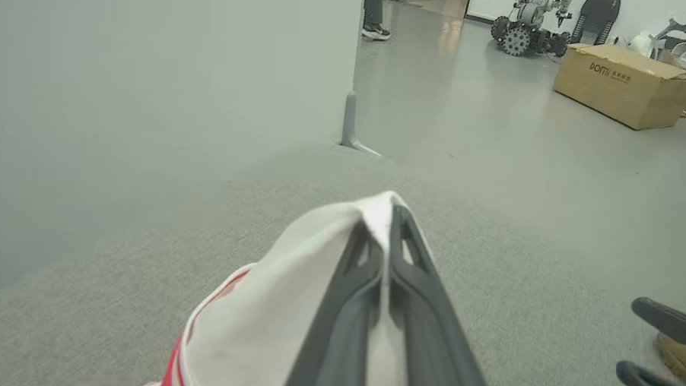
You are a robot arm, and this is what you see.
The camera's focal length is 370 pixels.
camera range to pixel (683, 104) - 1984 millimeters
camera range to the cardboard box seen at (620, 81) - 1900 millimeters
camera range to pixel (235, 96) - 798 millimeters
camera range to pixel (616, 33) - 2961 millimeters
